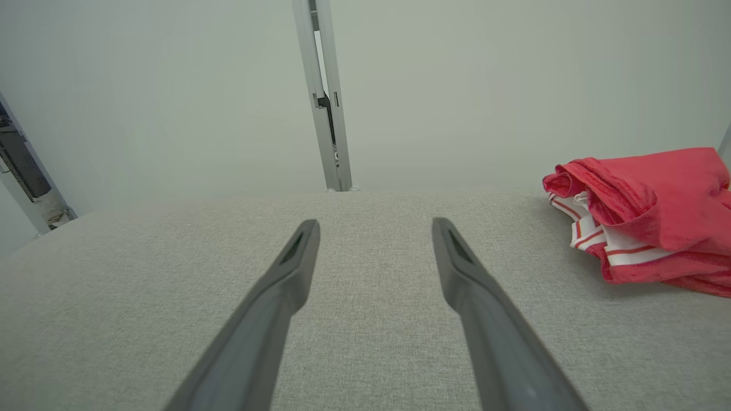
### Need depth of point (257, 315) from the camera. Reply in plain English.
Around 6.9 cm.

### Need depth of point (654, 120) from the camera. Reply in plain English.
Around 64.4 cm.

### Need depth of point (290, 261) from the camera. Reply in plain English.
Around 8.8 cm.

### Need depth of point (136, 113) from the camera. Reply in plain English.
Around 80.1 cm.

